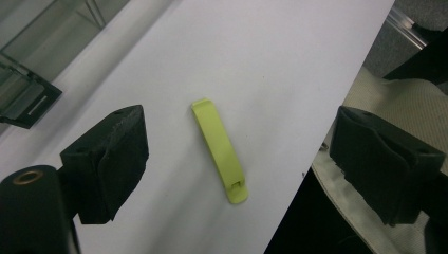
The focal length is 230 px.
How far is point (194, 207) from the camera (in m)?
0.14
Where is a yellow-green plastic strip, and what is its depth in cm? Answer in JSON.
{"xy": [220, 151], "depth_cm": 13.8}
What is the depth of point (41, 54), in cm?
11.3
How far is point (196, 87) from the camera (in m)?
0.15
